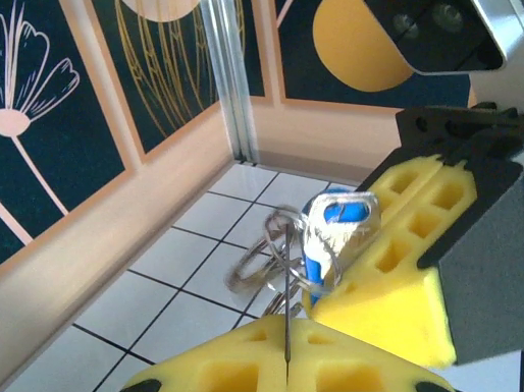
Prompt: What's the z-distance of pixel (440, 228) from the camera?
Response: 0.107 m

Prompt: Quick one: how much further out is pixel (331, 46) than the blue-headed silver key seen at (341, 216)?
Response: 0.528 m

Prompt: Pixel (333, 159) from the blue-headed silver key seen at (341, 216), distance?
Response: 0.665 m

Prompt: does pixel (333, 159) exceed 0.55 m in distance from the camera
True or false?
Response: True

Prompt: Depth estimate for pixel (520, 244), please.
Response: 0.108 m

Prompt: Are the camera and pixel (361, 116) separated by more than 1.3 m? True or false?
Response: False

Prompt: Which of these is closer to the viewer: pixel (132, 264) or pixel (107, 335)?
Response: Pixel (107, 335)

